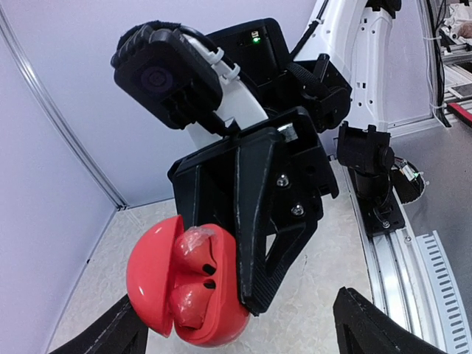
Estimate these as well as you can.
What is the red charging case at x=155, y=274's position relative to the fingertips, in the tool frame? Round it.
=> left: 3 cm; up: 2 cm; back: 0 cm
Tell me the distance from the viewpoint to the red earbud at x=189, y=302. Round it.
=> 8 cm
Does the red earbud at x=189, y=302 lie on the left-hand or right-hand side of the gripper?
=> left
